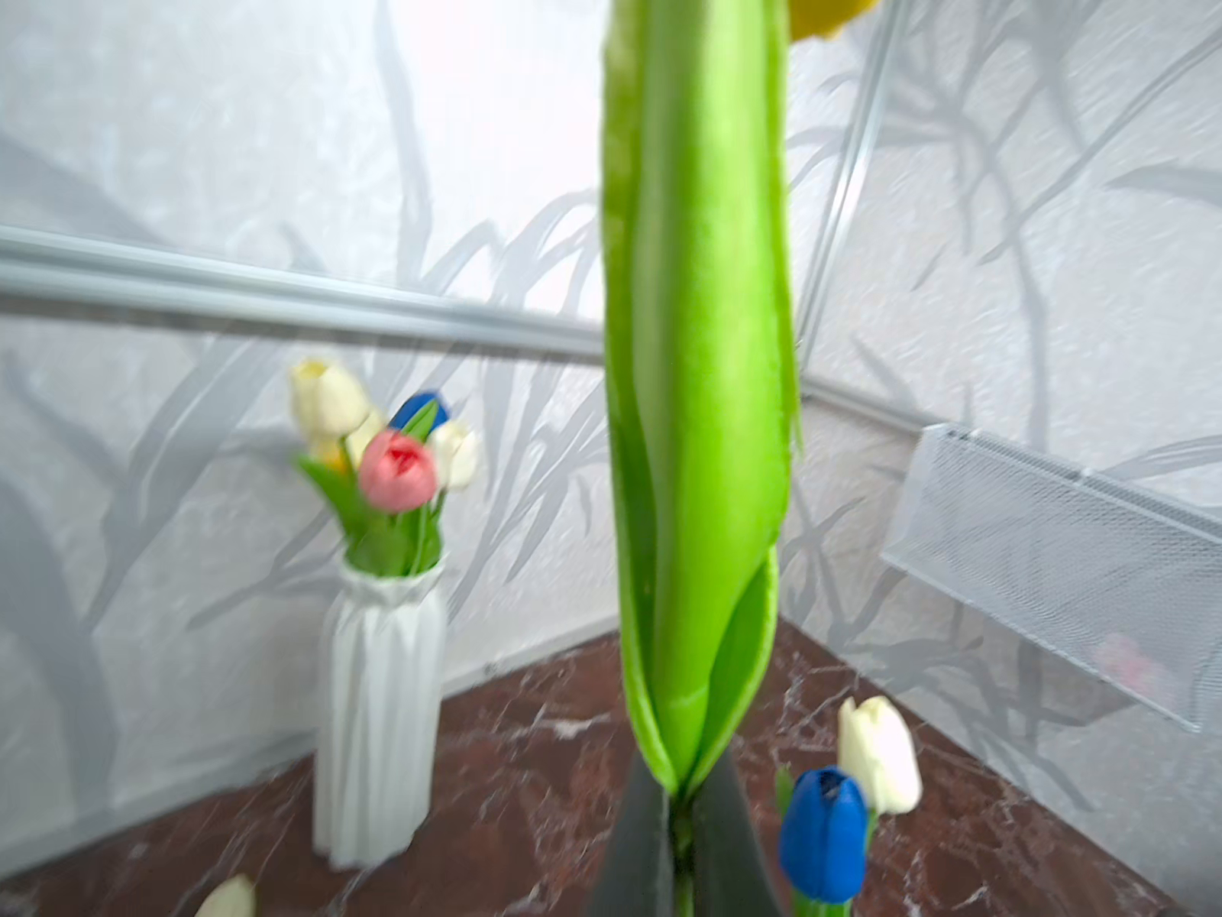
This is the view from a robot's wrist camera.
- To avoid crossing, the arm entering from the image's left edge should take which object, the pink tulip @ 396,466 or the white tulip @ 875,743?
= the pink tulip
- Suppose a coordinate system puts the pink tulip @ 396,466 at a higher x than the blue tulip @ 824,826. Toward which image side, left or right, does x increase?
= left
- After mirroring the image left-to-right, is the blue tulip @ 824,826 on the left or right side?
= left
